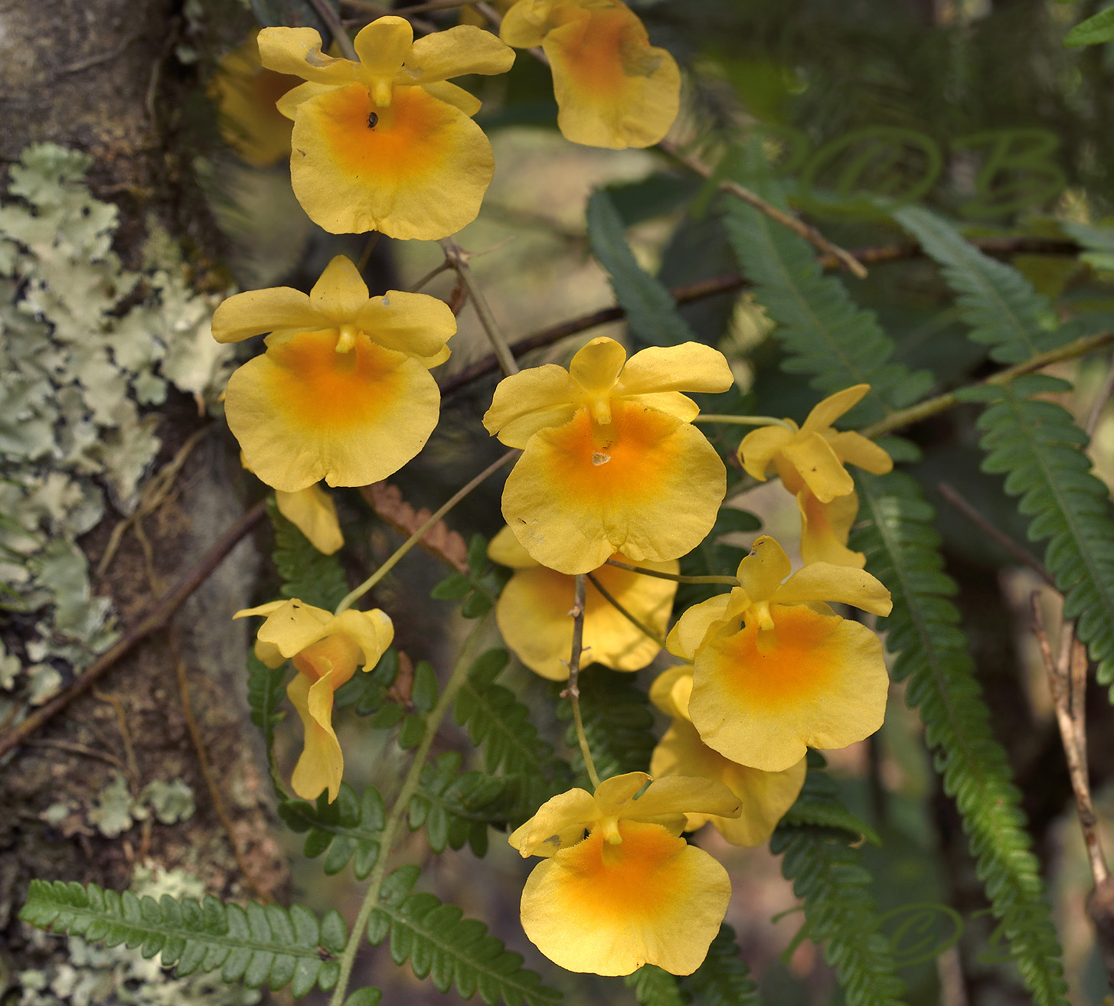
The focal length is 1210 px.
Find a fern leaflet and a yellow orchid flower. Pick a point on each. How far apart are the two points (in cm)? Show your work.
Fern leaflet: at (200, 934), depth ~ 16.7 cm
Yellow orchid flower: at (387, 127), depth ~ 15.8 cm
Difference in the image plane ~ 11.2 cm
Depth difference = 16.7 - 15.8 = 0.9 cm
Total distance = sqrt(difference in the image plane**2 + depth difference**2) = sqrt(11.2**2 + 0.9**2) = 11.2 cm
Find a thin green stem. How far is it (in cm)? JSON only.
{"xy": [576, 675], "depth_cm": 16.0}
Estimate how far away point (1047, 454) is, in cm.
19.5
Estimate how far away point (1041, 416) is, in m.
0.198
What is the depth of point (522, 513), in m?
0.148
